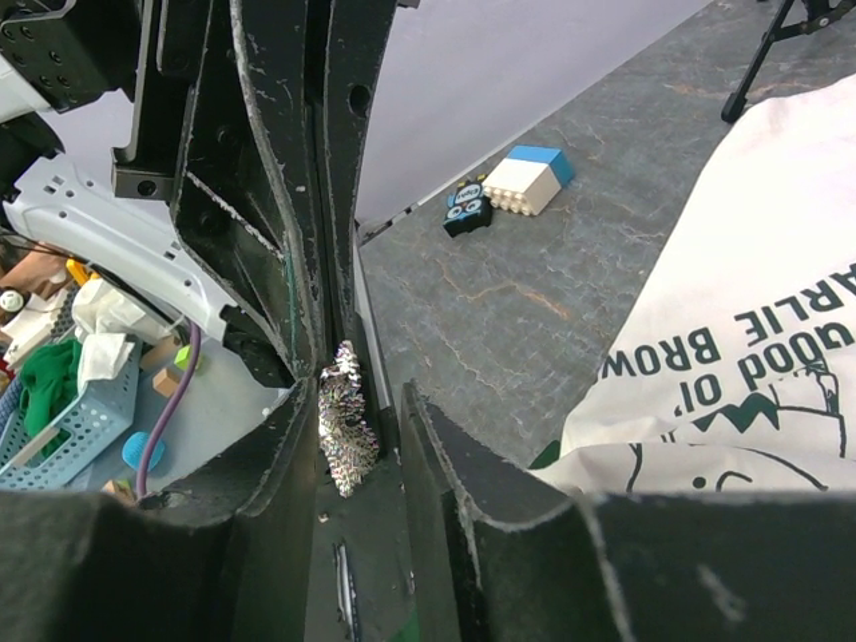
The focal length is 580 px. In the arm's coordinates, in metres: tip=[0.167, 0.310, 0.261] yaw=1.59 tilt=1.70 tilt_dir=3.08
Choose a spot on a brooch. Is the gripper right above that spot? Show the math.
Brooch: pixel (344, 425)
Going straight down, the gripper lands at: (360, 388)
Offset right in the picture ≈ -0.006 m
Offset up in the picture ≈ -0.008 m
Picture right, in the arm's axes = (cos(yaw), sin(yaw)) = (cos(1.59), sin(1.59)) = (-0.019, 1.000)
Picture up, in the arm's axes = (-sin(yaw), cos(yaw)) = (-1.000, -0.019)
Move = offset right × picture right + offset up × picture up = -0.006 × (-0.019, 1.000) + (-0.008) × (-1.000, -0.019) = (0.008, -0.006) m
New position = tip + move = (0.167, 0.310) + (0.008, -0.006) = (0.175, 0.304) m
Length of the move = √(0.008² + (-0.006)²) = 0.010 m
Lined up (within 0.02 m)? 0.010 < 0.02, so yes
